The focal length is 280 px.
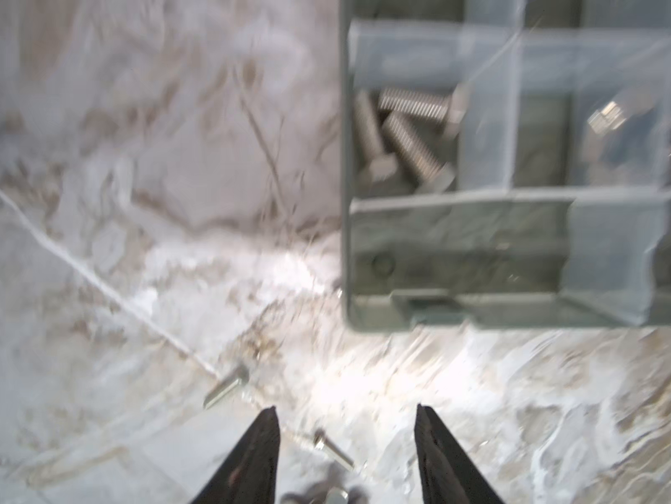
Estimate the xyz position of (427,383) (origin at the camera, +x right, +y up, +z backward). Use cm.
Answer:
(6.7, -8.9, -19.8)

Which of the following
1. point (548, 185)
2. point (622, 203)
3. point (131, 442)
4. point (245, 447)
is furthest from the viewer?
point (131, 442)

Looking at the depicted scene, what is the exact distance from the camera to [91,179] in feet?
0.63

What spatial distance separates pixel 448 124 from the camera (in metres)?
0.17

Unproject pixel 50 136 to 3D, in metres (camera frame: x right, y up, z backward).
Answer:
(-0.178, 0.067, -0.191)

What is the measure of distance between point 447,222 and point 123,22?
0.763ft

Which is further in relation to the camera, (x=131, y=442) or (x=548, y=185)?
(x=131, y=442)

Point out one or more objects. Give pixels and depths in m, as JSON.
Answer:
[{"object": "thin screw", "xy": [331, 445], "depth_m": 0.204}]

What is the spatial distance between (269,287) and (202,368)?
0.07 metres

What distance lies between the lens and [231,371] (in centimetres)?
20.1

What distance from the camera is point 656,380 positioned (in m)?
0.19

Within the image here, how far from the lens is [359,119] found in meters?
0.18

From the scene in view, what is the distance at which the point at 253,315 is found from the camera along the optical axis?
197 mm

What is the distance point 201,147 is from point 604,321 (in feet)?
0.83

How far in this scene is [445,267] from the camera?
0.627ft

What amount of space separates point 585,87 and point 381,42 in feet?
0.42

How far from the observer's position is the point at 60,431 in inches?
8.16

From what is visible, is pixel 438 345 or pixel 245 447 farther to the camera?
pixel 438 345
